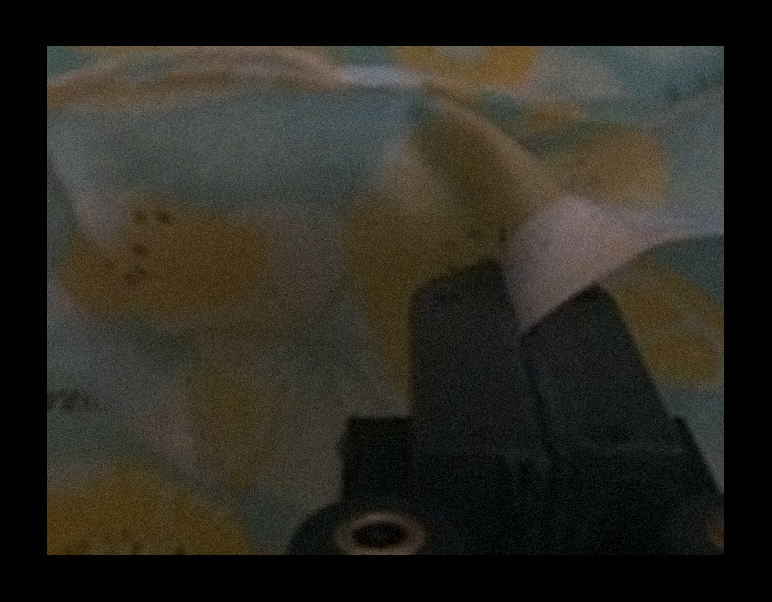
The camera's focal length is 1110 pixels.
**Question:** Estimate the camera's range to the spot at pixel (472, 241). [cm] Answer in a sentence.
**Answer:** That's 13.6 centimetres.

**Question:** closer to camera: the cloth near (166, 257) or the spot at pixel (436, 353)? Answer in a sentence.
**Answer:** The spot at pixel (436, 353) is nearer.

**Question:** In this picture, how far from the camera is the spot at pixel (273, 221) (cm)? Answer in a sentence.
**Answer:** I'd say 14.8 centimetres.

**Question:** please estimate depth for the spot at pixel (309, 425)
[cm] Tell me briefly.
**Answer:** Roughly 16.7 centimetres from the viewpoint.

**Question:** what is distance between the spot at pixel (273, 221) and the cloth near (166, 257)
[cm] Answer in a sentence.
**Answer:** That's roughly 1.9 centimetres.

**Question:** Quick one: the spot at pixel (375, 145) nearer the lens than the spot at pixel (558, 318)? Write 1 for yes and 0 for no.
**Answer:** 0

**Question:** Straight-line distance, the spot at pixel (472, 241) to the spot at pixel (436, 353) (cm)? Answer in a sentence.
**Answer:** I'd say 4.3 centimetres.

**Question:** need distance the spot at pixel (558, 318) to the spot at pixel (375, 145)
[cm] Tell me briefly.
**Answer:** roughly 4.3 centimetres

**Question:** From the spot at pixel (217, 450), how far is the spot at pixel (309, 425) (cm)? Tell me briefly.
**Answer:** Best guess: 1.7 centimetres.

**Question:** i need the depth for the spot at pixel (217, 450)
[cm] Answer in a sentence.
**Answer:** The spot at pixel (217, 450) sits about 17.3 centimetres away.

